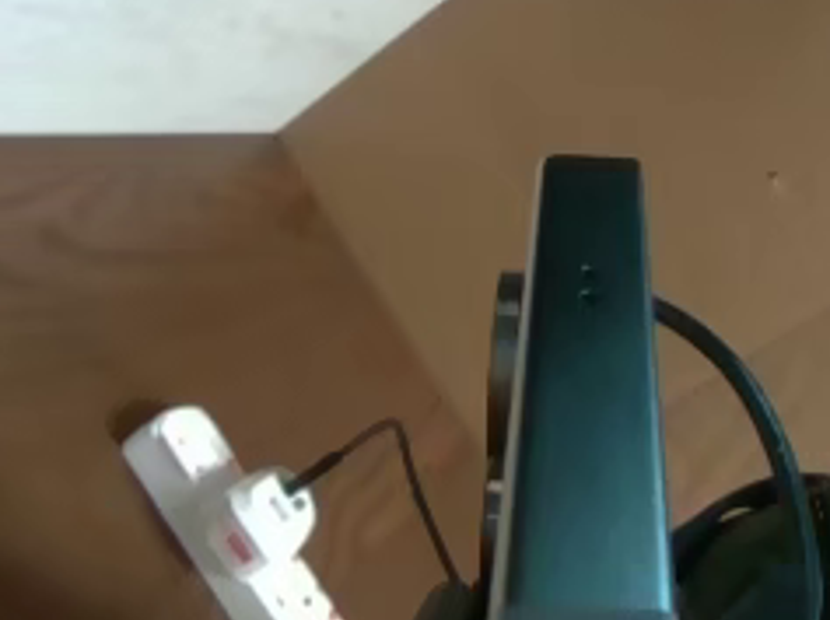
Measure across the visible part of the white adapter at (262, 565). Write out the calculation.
Real size ≈ 5.8 cm
Edges: (218, 596), (305, 537)
Apparent size = √((305 - 218)² + (596 - 537)²) = 105 px
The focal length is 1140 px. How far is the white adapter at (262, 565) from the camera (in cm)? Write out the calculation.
Depth = focal length × real size / apparent size = 1140 × 5.8 / 105 = 63.0 cm
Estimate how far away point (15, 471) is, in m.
0.56
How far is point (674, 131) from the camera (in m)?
0.97
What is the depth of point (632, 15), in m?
0.97
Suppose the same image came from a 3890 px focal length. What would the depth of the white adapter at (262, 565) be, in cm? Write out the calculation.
Depth = focal length × real size / apparent size = 3890 × 5.8 / 105 = 214.9 cm
